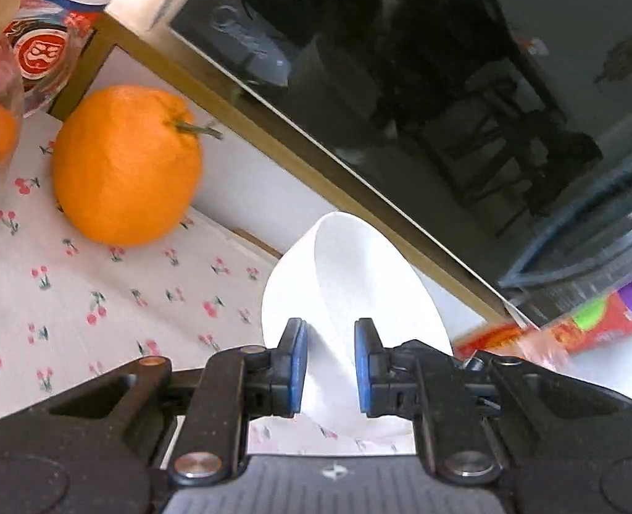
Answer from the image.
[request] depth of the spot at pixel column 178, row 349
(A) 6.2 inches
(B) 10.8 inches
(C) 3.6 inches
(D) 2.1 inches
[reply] B
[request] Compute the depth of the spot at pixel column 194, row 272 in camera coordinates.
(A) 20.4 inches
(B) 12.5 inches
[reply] B
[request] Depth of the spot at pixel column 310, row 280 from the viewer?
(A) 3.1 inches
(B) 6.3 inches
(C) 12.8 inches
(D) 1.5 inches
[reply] B
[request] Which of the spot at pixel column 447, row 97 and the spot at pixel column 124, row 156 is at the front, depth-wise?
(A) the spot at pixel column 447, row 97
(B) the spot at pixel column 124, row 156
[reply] B
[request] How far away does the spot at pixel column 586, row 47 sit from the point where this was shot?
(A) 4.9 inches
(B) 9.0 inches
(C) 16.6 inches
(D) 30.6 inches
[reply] B
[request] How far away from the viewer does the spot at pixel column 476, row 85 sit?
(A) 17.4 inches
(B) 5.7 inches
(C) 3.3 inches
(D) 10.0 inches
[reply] D
